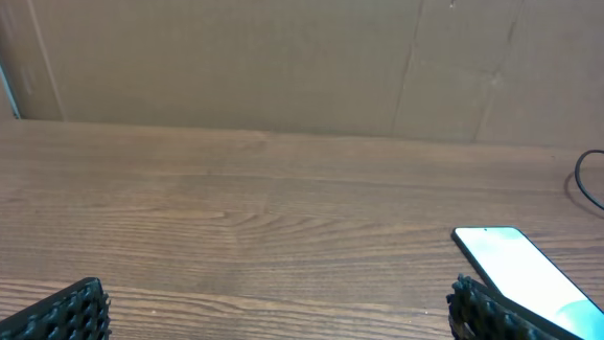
The phone sits 337 millimeters from the gripper's fingertips.
